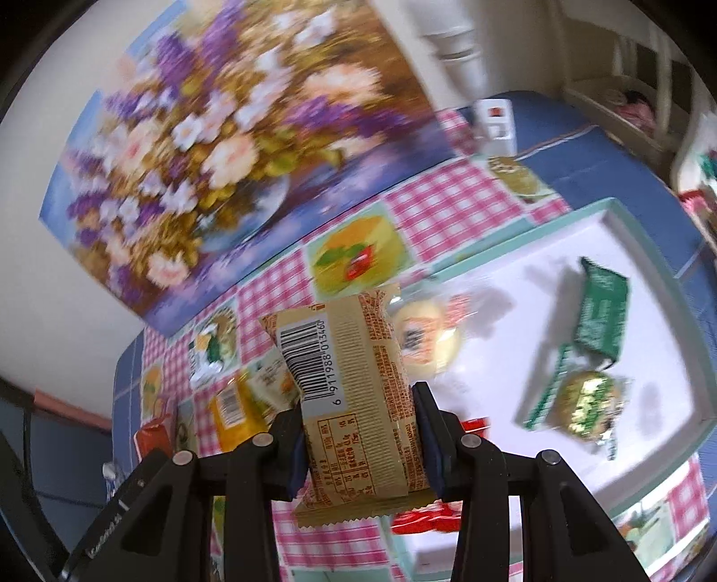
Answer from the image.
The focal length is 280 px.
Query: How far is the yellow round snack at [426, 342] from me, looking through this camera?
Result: 175 mm
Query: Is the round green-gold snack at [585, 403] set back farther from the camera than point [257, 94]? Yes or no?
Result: no
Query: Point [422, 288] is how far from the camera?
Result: 223 mm
